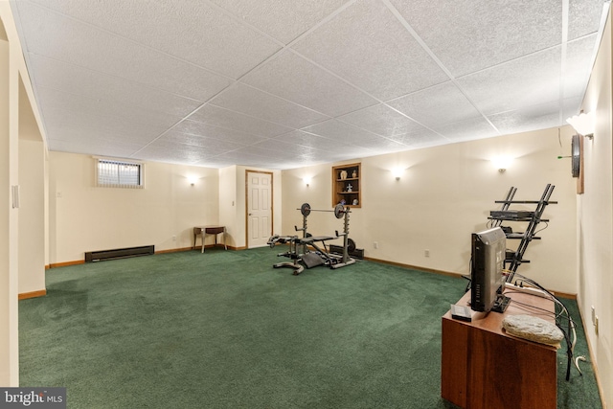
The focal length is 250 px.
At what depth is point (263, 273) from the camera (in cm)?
459

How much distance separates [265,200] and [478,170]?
5402 mm

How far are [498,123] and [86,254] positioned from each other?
779cm

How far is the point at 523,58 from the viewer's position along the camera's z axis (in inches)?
73.9

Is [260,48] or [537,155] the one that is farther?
[537,155]

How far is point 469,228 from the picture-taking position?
14.1ft

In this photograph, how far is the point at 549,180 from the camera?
141 inches

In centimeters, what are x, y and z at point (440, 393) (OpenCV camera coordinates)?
(90, 127, 171)

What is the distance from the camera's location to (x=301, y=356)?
83.0 inches

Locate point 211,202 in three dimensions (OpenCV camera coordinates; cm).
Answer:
(-277, -6, 739)

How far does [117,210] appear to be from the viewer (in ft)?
19.1

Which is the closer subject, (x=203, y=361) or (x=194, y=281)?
(x=203, y=361)

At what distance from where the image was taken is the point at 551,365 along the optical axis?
130 cm

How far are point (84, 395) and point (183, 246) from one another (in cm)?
550

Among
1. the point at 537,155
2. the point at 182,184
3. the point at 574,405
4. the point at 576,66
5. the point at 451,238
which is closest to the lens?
the point at 574,405

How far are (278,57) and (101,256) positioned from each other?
238 inches

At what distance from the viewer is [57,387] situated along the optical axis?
173 cm

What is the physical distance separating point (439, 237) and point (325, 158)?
293 centimetres

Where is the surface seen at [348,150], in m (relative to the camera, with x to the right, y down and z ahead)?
(0.84, -1.08, 5.12)

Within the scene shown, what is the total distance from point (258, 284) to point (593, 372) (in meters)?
3.56

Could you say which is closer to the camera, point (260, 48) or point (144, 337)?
point (260, 48)

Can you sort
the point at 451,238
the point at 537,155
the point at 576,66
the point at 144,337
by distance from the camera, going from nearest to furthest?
the point at 576,66
the point at 144,337
the point at 537,155
the point at 451,238

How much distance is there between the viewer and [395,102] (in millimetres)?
2658
